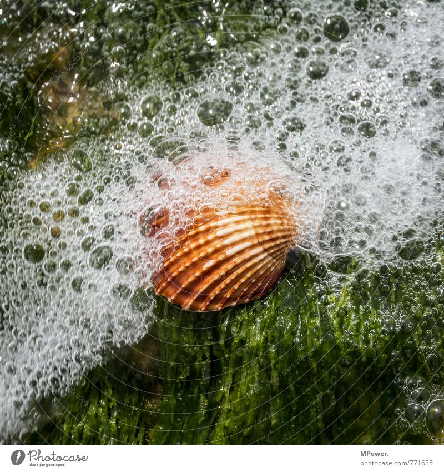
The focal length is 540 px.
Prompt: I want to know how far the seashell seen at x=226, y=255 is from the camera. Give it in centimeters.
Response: Depth: 14.9 centimeters.

